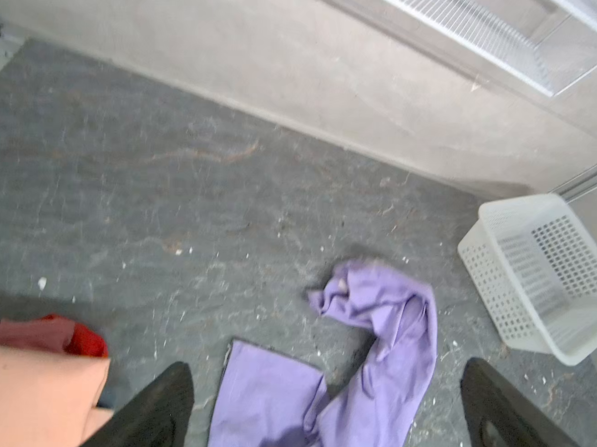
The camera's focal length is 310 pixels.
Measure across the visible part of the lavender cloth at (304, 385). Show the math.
Physical span ≈ 25.2 cm
Edge pixels: (229, 359), (411, 423)
Apparent span = √((411 − 229)² + (423 − 359)²) = 193 px
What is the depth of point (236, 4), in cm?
44.0
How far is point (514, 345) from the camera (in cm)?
53.7
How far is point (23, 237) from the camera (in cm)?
32.8
